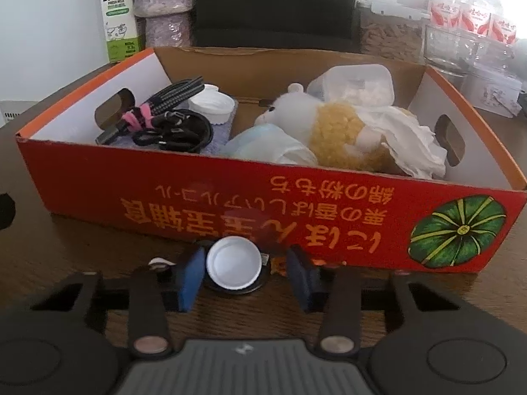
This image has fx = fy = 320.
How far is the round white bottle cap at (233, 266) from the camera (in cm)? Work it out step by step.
Actual span ≈ 2.9 cm
Endpoints: (233, 235), (233, 289)
Span in pixels = 289 - 235 = 54 px
Distance = focal length · actual span / span in pixels = 320 · 2.9 / 54 = 17.2 cm
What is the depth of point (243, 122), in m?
0.330
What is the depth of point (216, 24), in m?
0.485
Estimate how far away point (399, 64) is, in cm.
30.4
